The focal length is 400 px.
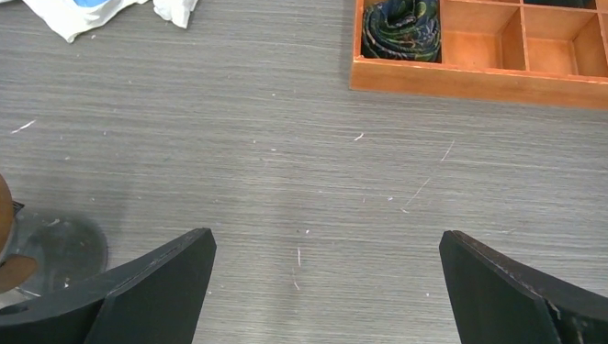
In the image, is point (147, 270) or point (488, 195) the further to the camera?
point (488, 195)

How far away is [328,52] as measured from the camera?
44.9 centimetres

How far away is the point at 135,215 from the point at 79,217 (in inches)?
2.06

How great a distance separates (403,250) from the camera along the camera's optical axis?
1.199 feet

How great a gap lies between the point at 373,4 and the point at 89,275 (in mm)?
380

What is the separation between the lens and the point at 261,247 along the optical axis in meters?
0.372

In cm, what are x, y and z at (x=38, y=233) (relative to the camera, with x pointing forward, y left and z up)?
(38.3, 24.7, -5.8)

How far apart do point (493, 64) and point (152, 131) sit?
0.374 metres

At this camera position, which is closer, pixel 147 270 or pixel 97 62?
pixel 147 270

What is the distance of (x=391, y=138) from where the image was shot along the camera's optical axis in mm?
408

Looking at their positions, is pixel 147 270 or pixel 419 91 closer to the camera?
pixel 147 270

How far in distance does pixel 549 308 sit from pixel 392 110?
362 millimetres

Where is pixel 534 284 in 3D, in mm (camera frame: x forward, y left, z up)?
(86, -53, -26)

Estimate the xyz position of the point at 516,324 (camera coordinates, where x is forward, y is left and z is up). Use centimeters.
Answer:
(8.6, -4.9, -3.5)

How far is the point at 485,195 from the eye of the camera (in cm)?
38.3

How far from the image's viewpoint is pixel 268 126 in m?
0.418

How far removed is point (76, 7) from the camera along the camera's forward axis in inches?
17.20

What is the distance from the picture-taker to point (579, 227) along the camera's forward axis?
36.8 cm

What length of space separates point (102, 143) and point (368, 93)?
27.9 cm

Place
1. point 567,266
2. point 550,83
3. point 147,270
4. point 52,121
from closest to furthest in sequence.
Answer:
1. point 147,270
2. point 567,266
3. point 550,83
4. point 52,121

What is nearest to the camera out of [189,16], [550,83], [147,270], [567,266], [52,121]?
[147,270]

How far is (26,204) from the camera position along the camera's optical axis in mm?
394

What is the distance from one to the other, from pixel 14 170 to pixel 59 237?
0.088 m
